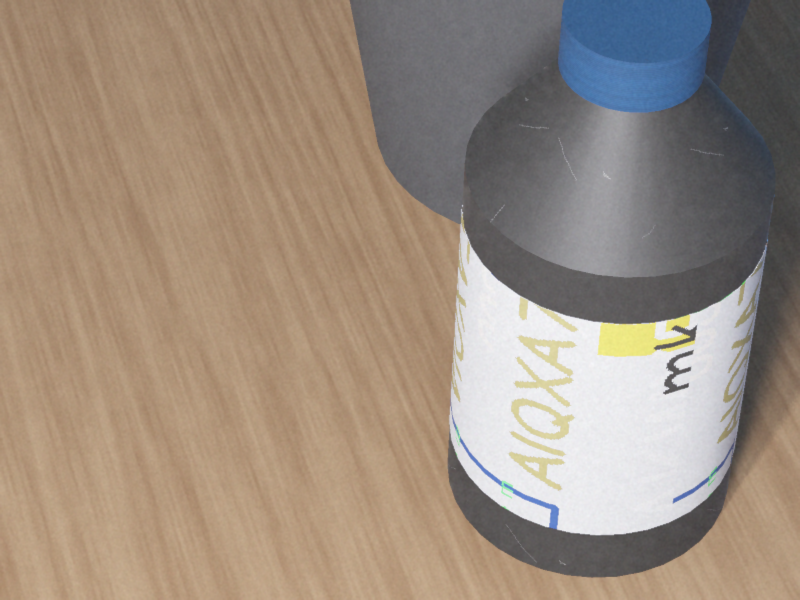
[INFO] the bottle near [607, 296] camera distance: 61 centimetres
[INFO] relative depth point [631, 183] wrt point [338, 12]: -21 centimetres
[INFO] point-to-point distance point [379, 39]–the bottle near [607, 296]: 14 centimetres
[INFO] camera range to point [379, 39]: 72 centimetres
